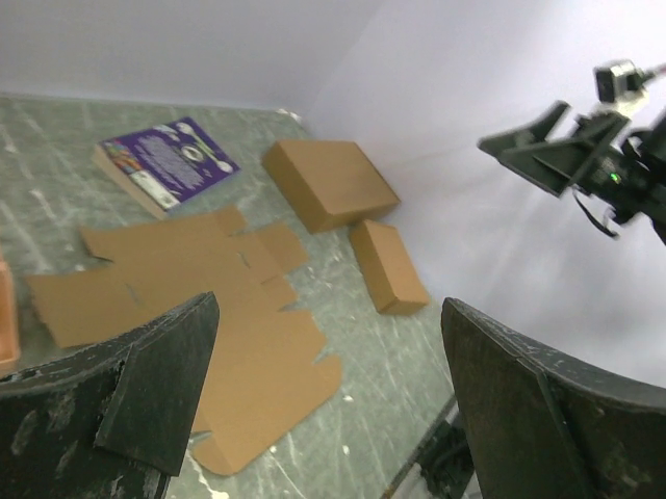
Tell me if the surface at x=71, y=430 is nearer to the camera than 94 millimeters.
Yes.
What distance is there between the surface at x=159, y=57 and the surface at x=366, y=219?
452 millimeters.
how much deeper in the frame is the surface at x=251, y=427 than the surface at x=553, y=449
395 millimeters.
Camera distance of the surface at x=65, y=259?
457 millimeters.
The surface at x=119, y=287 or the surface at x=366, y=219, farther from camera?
The surface at x=366, y=219.
